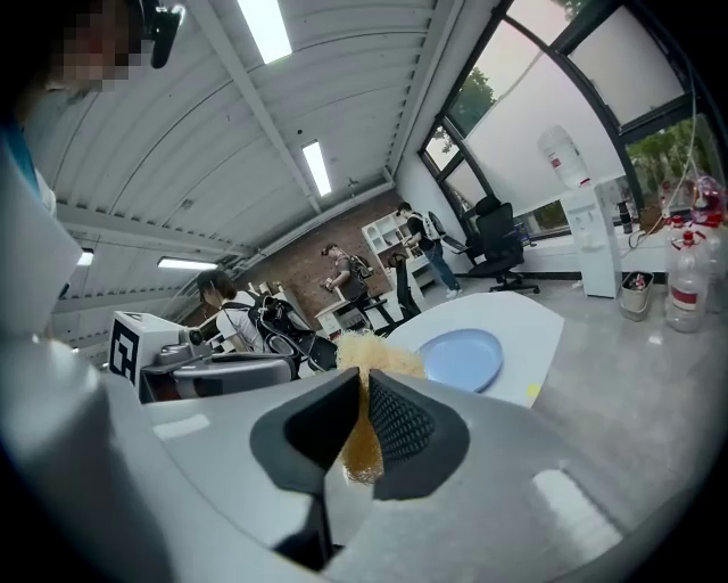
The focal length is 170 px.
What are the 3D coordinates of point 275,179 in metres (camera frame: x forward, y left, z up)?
(2.020, 1.242, 1.523)

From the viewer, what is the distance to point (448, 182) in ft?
8.16

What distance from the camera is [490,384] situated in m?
0.26

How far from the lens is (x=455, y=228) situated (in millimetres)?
2668

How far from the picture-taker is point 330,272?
150.04 inches

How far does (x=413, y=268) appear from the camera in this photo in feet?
11.28

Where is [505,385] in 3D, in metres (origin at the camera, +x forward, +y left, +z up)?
(0.242, -0.263, -0.182)

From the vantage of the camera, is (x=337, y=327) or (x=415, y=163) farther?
(x=337, y=327)

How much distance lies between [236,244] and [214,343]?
8.027 ft

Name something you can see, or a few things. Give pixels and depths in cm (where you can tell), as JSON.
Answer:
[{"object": "sponge", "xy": [375, 356], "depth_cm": 11.0}, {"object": "table", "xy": [535, 325]}, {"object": "plate", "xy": [461, 356], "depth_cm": 38.5}]

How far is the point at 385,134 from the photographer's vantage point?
2142mm

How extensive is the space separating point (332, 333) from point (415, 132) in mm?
3812

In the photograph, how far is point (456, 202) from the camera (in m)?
2.58

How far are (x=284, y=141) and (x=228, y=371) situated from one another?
2.38 m

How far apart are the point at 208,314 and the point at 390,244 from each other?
4.75 m

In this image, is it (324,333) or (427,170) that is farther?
(324,333)

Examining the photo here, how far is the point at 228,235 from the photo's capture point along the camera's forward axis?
2556 millimetres

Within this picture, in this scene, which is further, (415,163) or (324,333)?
(324,333)
